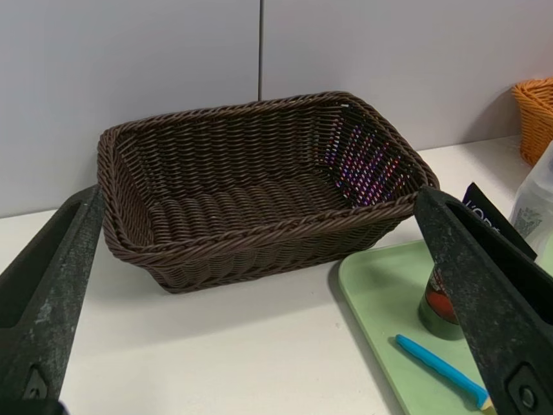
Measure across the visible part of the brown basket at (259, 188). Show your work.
True span ≈ 18.8 cm
Edge pixels: (250, 103), (283, 271)
Span in the image = √((283 - 250)² + (271 - 103)²) = 171 px
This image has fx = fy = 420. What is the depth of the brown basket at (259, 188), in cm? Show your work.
Depth = focal length · true span / span in the image = 420 · 18.8 / 171 = 46.2 cm
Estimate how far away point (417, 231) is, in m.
0.460
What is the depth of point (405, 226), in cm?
46.6
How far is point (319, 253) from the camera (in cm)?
40.4
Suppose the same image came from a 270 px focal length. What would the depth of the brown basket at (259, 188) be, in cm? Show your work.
Depth = focal length · true span / span in the image = 270 · 18.8 / 171 = 29.7 cm
